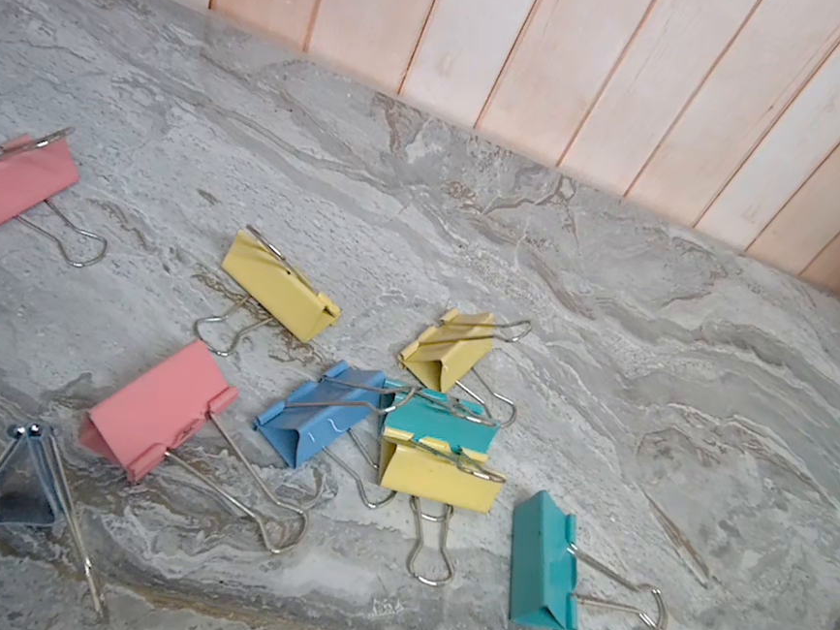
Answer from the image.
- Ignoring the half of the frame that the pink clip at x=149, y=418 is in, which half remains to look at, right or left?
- right
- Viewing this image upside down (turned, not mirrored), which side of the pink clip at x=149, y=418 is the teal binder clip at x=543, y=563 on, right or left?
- left
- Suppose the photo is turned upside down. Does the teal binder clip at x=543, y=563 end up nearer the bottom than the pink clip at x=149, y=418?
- no
